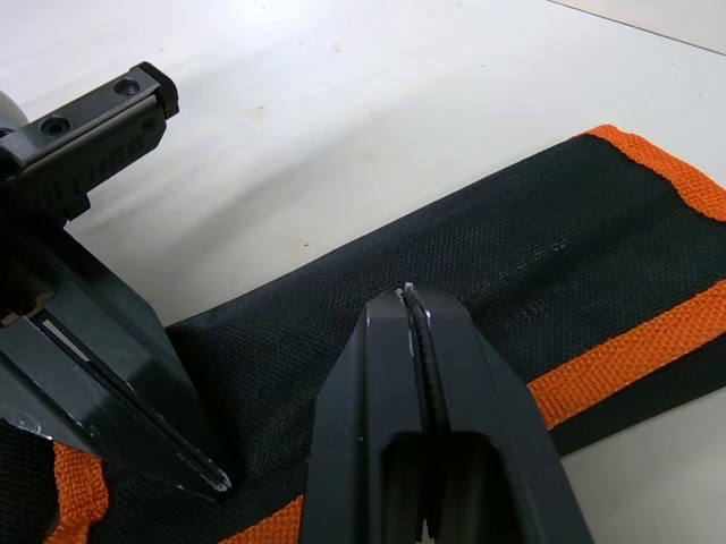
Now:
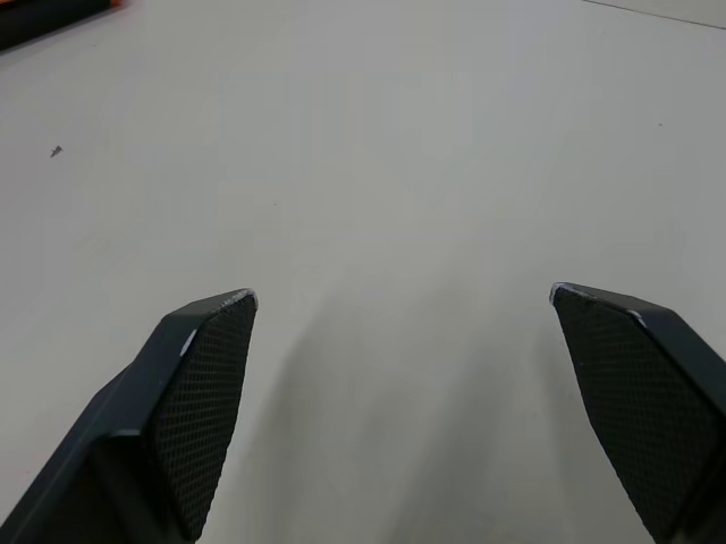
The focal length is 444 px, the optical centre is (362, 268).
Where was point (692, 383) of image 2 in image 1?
on the gripper
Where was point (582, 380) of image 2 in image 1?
on the gripper
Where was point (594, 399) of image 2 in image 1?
on the gripper
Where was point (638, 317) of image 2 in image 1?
on the gripper
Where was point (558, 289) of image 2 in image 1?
on the gripper
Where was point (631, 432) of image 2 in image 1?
on the gripper
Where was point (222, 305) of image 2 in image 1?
on the gripper
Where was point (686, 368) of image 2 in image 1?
on the gripper
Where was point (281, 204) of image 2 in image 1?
out of view
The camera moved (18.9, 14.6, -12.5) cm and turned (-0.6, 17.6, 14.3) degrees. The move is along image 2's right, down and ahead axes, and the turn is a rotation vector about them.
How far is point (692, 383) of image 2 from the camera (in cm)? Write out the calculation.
In image 1: it moves with the camera, so can't triangulate
Depth: about 5.9 cm
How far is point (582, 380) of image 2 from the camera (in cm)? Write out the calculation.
In image 1: it moves with the camera, so can't triangulate
Depth: about 8.9 cm
